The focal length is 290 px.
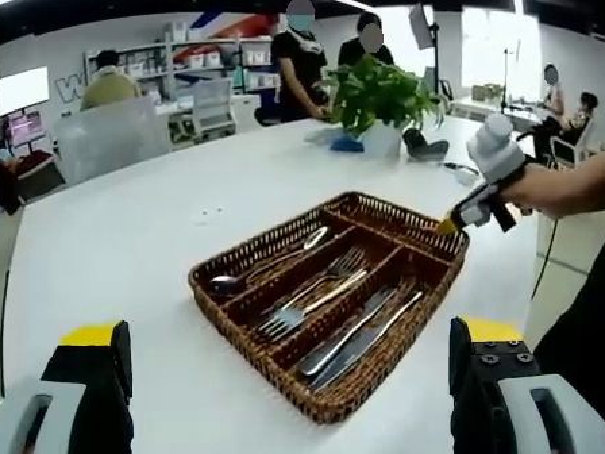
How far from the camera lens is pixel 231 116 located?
108.84 inches

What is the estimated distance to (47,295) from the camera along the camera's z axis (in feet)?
1.06

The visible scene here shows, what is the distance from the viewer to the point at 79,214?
0.58 meters

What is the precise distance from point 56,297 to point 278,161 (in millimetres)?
717

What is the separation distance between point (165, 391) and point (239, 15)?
6219mm

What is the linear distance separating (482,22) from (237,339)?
5.94 m

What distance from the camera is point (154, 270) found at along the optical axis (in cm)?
41.7

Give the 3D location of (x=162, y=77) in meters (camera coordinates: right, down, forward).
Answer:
(-2.424, -2.593, 4.060)

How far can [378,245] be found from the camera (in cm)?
42.6

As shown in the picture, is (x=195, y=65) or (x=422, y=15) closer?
(x=422, y=15)

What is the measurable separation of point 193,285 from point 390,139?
0.76 m

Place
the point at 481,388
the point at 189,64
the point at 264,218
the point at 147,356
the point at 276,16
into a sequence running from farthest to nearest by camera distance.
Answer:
the point at 276,16 → the point at 189,64 → the point at 264,218 → the point at 147,356 → the point at 481,388

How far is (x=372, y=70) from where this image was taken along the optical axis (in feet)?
2.56

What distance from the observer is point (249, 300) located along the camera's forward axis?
331 millimetres

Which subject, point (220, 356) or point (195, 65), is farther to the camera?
point (195, 65)

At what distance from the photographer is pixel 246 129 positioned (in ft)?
9.68

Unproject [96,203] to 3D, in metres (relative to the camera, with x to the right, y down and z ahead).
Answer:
(-0.564, -0.054, 0.635)

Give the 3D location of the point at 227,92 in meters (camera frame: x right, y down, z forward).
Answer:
(-0.752, -1.367, 2.610)

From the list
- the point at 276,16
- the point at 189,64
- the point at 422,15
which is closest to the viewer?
the point at 422,15

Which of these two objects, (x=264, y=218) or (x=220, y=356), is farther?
(x=264, y=218)

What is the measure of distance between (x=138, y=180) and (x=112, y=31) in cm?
466.6

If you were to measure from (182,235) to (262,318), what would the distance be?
26.6 centimetres

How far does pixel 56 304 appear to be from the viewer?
313 mm
